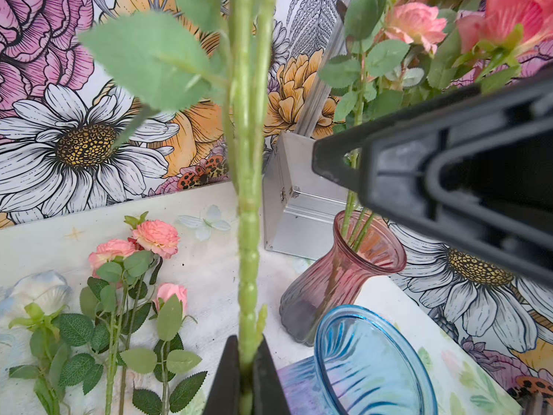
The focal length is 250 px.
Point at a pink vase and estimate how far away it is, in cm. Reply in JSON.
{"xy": [326, 287], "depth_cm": 37.3}
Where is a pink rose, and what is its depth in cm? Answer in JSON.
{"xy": [156, 235], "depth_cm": 41.3}
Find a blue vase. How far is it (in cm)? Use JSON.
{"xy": [358, 391], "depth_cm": 23.5}
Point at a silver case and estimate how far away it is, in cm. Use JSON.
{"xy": [304, 201], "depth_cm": 47.6}
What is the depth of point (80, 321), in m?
0.353
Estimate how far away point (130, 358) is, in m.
0.340
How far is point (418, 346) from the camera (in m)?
0.491
